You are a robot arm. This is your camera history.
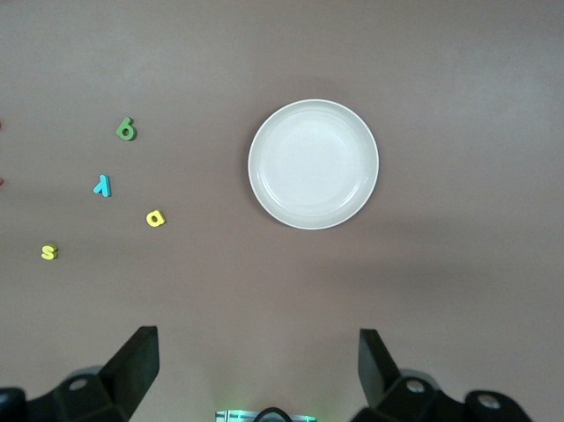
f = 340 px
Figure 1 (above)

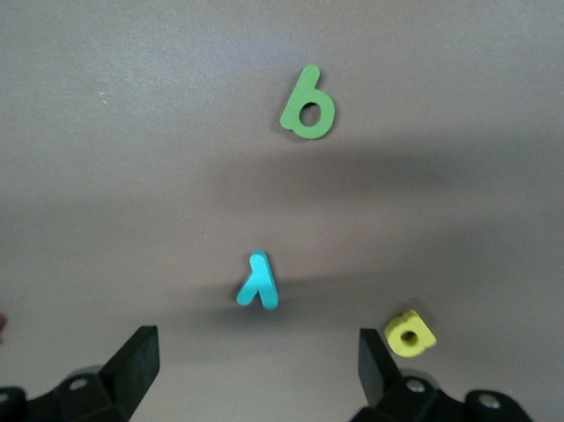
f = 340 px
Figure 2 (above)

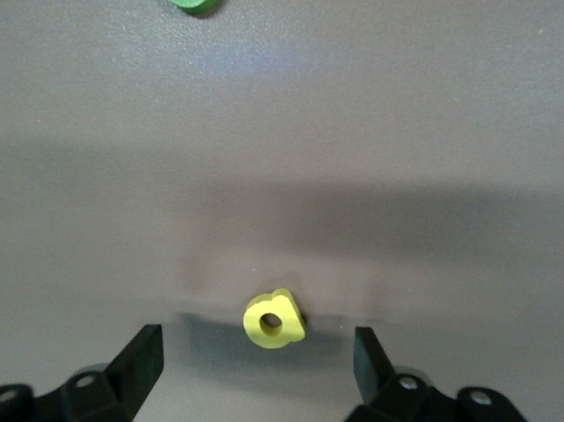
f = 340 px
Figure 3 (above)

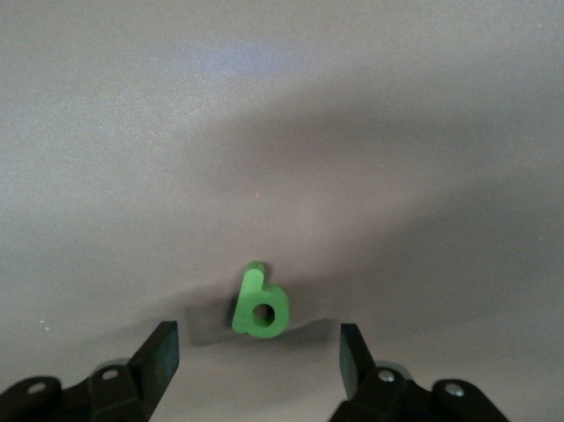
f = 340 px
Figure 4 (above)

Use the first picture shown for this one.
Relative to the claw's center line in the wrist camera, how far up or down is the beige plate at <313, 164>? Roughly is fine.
The vertical component of the beige plate at <313, 164>'s offset from the gripper axis, in the wrist image, is 9 centimeters up.
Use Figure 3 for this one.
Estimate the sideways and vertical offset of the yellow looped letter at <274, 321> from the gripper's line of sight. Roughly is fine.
In the wrist camera view, aligning the jaws with the yellow looped letter at <274, 321> takes a move of 1 centimeter right and 1 centimeter up.
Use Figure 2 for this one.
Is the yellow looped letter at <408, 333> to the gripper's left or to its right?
To grasp the yellow looped letter at <408, 333>, the jaws have to slide right.
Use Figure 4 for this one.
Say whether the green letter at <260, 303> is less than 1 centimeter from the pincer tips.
No.
